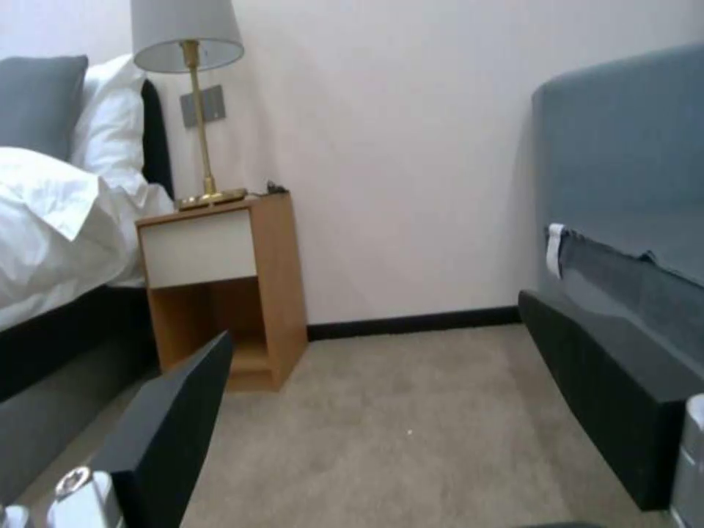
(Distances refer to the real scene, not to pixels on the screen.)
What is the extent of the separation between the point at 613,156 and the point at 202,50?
116.2 cm

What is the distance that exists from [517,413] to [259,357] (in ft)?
2.357

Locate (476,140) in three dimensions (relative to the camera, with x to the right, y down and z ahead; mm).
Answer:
(398, -289, 1139)

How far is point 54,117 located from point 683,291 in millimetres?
1457

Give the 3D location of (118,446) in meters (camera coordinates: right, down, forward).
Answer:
(-0.052, 0.031, 0.079)

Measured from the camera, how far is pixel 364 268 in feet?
4.162

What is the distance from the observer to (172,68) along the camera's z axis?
111.4 centimetres

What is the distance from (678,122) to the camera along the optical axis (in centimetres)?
87.3

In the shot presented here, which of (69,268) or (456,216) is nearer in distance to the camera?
(69,268)

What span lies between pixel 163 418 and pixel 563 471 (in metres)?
0.746

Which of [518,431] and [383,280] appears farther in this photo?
[383,280]

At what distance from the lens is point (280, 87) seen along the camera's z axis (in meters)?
1.244

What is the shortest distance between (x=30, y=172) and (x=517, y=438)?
3.828 ft

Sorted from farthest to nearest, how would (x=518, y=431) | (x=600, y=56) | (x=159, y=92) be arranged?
(x=159, y=92)
(x=600, y=56)
(x=518, y=431)

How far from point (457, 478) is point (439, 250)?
64.4cm

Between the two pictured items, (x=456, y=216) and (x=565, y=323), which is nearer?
(x=565, y=323)

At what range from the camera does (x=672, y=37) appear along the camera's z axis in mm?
998

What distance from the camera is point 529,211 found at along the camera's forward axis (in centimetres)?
113.6

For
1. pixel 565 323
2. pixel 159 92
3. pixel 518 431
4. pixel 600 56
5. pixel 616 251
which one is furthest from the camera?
pixel 159 92

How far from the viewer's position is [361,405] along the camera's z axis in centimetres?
92.8

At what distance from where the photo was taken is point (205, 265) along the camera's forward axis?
3.371 ft

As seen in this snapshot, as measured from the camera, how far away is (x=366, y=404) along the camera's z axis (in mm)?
925

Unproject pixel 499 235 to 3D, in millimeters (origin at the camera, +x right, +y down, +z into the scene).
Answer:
(483, -64, 1163)
